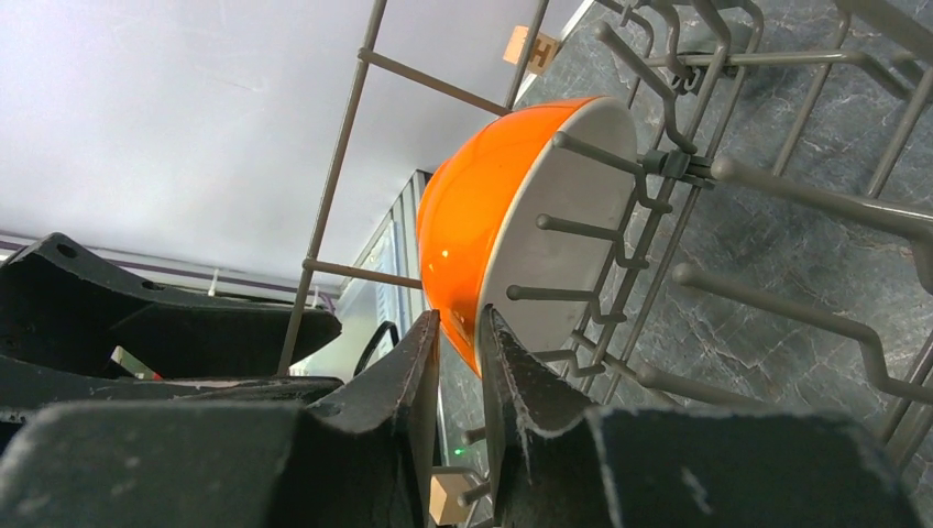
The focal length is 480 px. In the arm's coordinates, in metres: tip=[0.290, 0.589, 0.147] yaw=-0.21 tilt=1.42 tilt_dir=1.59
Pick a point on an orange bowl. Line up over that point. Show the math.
Orange bowl: pixel (509, 178)
Spot straight below the gripper: (459, 318)
Error right in the image ≈ 0.028 m
Error up in the image ≈ 0.037 m
Image right, in the arm's axes = (cos(yaw), sin(yaw)) = (cos(-0.21), sin(-0.21)) = (0.978, -0.208)
Image up, in the arm's axes = (-sin(yaw), cos(yaw)) = (0.208, 0.978)
Move = error right * image right + error up * image up = 0.028 * (0.978, -0.208) + 0.037 * (0.208, 0.978) = (0.035, 0.030) m
Goal = tip + move = (0.290, 0.589) + (0.035, 0.030) = (0.325, 0.619) m
Distance to move = sqrt(0.035^2 + 0.030^2) = 0.046 m
Lined up before the move (within 0.02 m)? 0.046 >= 0.02, so no
